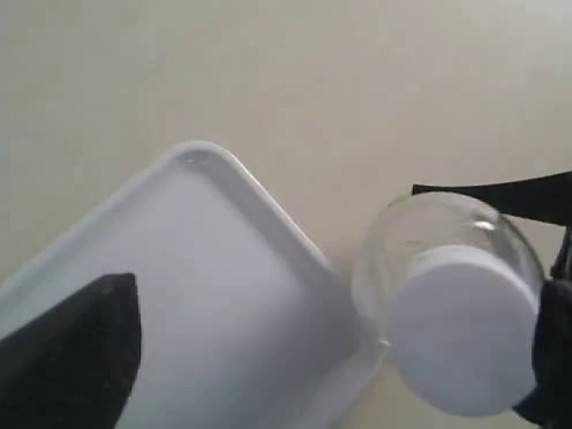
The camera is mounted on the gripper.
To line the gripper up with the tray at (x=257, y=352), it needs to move 5 centimetres to the left.
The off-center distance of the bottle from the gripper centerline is 3 centimetres to the right.
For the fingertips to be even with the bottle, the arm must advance 3 centimetres.
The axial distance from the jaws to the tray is 20 centimetres.
